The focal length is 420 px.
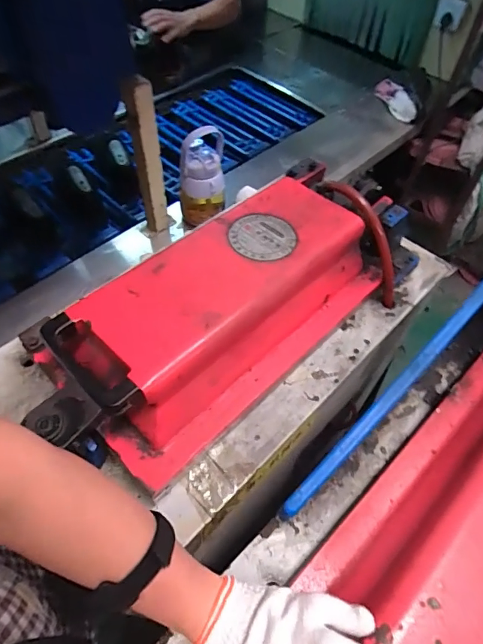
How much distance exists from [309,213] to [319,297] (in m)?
0.13

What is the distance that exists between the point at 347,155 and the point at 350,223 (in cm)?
73.1

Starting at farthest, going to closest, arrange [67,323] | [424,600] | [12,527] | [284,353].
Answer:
[284,353] → [67,323] → [424,600] → [12,527]

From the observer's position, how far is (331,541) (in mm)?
456

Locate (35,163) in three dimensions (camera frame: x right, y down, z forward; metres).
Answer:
(-0.565, -0.432, 1.155)

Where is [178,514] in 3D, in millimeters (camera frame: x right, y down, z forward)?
(-76, 233, 511)

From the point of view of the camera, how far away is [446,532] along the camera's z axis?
393 mm

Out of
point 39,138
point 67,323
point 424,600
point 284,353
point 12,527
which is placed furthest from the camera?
point 39,138

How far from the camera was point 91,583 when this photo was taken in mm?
326

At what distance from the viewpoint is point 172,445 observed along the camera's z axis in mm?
509

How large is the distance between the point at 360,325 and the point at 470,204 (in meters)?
1.02

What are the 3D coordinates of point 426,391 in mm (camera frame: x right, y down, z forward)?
(270, 101, 615)

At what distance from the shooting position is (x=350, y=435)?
491 mm

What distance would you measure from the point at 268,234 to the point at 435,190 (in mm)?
1240

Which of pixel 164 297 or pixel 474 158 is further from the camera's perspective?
pixel 474 158

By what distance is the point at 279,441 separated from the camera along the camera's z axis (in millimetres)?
570

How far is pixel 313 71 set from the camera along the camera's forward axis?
1464 mm

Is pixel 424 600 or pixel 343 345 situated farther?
pixel 343 345

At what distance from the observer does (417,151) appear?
1500 millimetres

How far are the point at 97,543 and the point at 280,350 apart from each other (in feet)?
1.16

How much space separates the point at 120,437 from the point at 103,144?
1040mm

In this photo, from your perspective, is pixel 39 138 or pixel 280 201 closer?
pixel 280 201

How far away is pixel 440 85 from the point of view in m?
1.41
